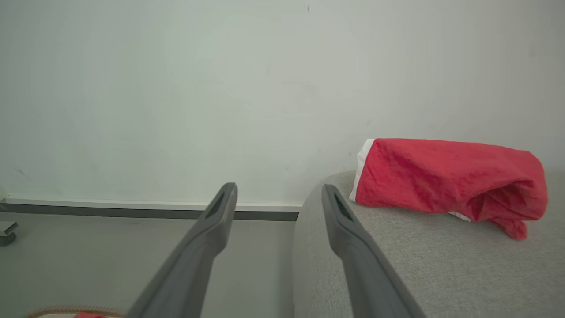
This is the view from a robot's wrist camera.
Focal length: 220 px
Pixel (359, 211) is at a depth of 0.29 m.
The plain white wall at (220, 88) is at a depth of 0.52 m.
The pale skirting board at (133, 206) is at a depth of 0.70 m.
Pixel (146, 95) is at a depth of 0.53 m.
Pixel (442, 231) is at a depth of 0.24 m.
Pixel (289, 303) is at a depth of 0.51 m.
